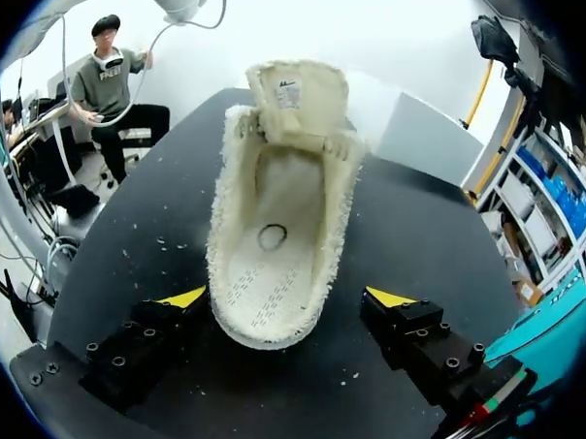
The picture puts the unheld shoe at (282,184) at a depth of 21.5 cm.
For the point at (426,76) versus the point at (284,269), the deeper object is the point at (426,76).
Relative to the camera, the point at (253,49) sits at a depth of 100.5 cm.
